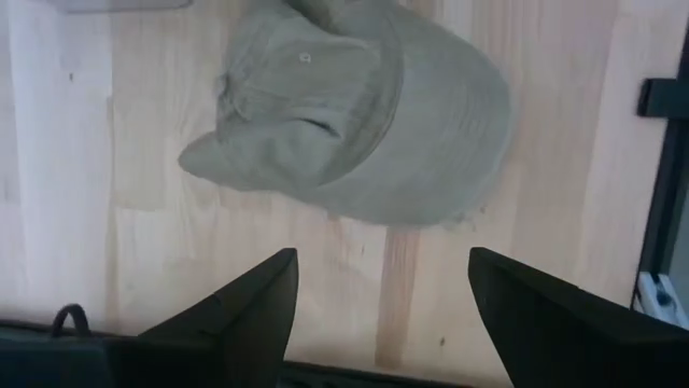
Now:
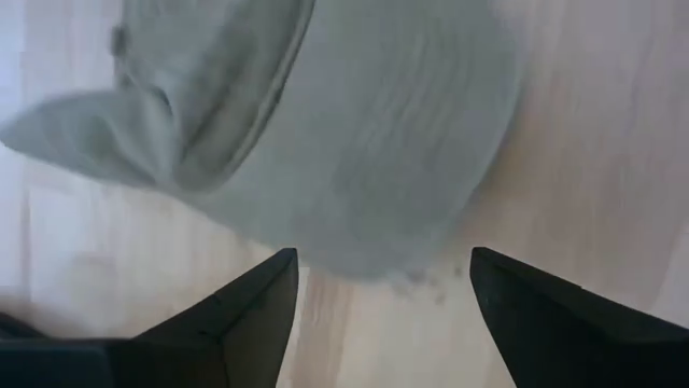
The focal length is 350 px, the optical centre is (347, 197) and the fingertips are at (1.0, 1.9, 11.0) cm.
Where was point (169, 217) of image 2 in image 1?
[268, 213]
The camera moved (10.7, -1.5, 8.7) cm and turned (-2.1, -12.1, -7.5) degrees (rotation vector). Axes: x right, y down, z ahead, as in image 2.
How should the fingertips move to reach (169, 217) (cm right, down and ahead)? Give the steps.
In image 1: (268, 213)
Lens distortion: small
With the camera's turn undone = (268, 213) rotated by (2.1, 12.1, 7.5) degrees = (343, 194)
Disparity in x = 343 - 169 = 174 px
Pixels from centre = 343 - 347 = -4 px
Depth = (focal length × move right - pixels from centre × move ahead) / disparity = (350 × 10.7 - (-4) × 8.7) / 174 = (3745 - (-34.8)) / 174 = 3779.8 / 174 = 21.7 cm
Right of the camera = (x - centre x) × depth / focal length = (169 - 347) × 21.7 / 350 = -11.0 cm
Down from the camera = (y - centre y) × depth / focal length = (217 - 197) × 21.7 / 350 = 1.2 cm
Offset = (right, down, depth) - fingertips = (-11.0, 1.2, 21.7) - (1.0, 1.9, 11.0) = (-12.0, -0.7, 10.7) cm
Would closing now pinch that exact spot? no
